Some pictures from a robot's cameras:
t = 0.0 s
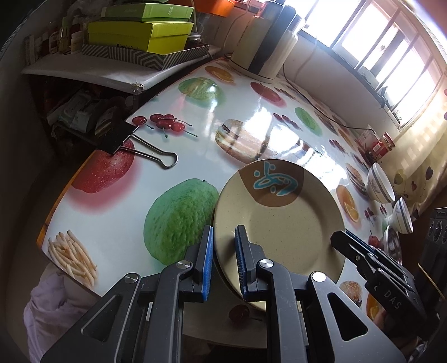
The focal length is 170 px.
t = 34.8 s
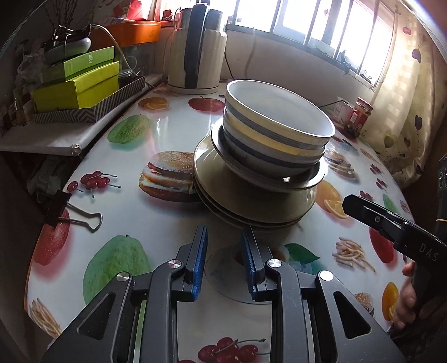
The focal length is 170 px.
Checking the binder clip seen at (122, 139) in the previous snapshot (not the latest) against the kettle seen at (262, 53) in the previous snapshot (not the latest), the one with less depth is the binder clip.
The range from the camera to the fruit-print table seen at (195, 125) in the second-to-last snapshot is 215 mm.
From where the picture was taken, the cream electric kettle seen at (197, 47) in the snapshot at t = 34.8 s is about 253 mm away.
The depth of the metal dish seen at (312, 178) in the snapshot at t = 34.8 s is 149 mm.
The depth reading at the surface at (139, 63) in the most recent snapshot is 409 mm.
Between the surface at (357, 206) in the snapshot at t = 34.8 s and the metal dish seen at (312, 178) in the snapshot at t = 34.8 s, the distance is 53 mm.
